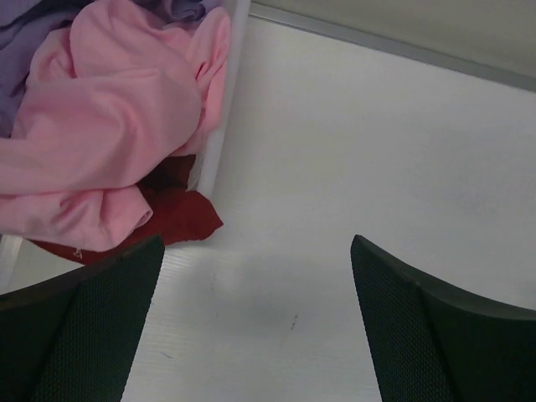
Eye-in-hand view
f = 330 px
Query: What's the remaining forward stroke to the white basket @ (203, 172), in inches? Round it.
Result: Around 5 inches forward.
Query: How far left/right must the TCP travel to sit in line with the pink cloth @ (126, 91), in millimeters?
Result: 107 millimeters left, more or less.
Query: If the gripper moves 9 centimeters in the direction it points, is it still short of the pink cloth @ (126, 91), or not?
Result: Yes
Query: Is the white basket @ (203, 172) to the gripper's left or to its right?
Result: Should be left.
